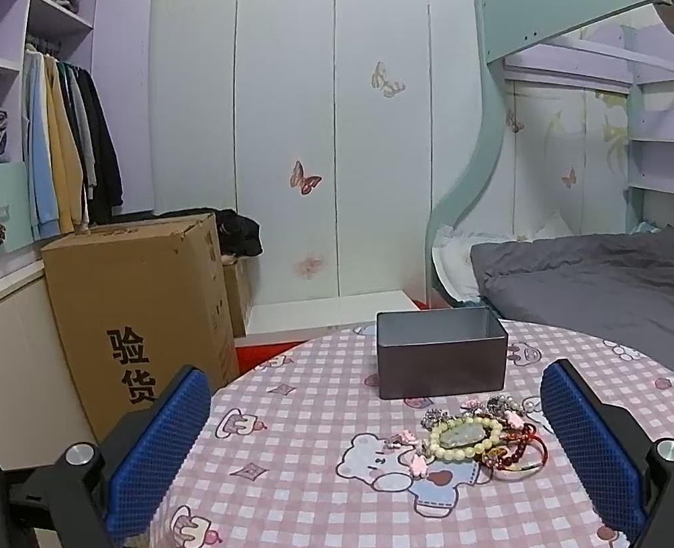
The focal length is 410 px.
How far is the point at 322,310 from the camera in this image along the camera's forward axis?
157.5cm

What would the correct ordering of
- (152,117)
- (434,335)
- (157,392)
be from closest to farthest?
(434,335) < (157,392) < (152,117)

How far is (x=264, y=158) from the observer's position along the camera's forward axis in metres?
1.550

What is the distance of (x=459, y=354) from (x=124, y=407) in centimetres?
96.4

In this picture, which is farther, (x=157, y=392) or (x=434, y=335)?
(x=157, y=392)

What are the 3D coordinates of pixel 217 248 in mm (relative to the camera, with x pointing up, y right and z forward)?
(73, -352, 1185)

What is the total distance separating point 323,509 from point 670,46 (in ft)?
7.246

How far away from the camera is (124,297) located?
0.914m

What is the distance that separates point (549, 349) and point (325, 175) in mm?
1241

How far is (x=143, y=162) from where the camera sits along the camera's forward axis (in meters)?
1.437

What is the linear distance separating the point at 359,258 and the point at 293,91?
718mm

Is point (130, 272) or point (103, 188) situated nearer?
point (130, 272)

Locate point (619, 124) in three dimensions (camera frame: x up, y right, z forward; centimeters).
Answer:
(74.0, 140.9, 163.3)

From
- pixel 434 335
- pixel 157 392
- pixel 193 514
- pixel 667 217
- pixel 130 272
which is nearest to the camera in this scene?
pixel 193 514

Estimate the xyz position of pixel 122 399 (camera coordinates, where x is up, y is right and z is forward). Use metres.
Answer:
(-0.346, -0.589, 0.990)

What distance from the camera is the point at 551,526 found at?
234 mm

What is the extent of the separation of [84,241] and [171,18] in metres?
1.031

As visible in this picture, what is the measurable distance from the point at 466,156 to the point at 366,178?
43.8 centimetres

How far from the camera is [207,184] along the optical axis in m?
1.549

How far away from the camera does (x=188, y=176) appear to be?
1531 mm

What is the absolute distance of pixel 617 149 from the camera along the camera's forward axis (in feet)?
5.472

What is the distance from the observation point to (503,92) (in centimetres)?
154.5

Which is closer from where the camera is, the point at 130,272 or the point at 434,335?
the point at 434,335
